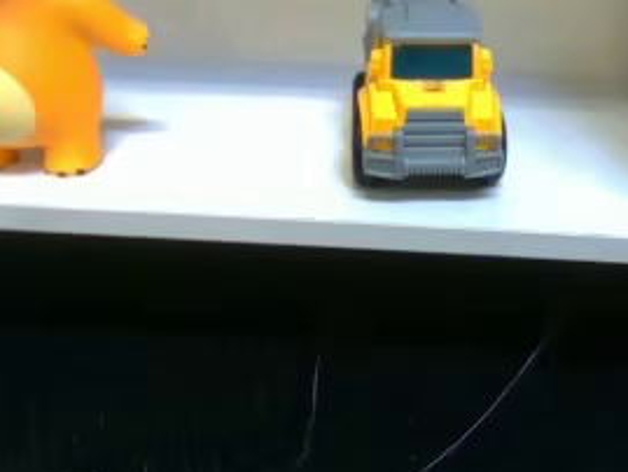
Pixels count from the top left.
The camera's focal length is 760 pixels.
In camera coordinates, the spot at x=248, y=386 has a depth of thirty-five centimetres.
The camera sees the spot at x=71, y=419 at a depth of thirty-four centimetres.
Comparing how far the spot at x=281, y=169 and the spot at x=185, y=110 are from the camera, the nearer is the spot at x=281, y=169.
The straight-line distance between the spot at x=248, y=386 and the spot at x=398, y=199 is eleven centimetres.
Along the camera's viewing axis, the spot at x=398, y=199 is thirty-two centimetres out.
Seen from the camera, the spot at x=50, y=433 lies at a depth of thirty-three centimetres.
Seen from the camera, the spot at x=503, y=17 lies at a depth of forty-three centimetres.
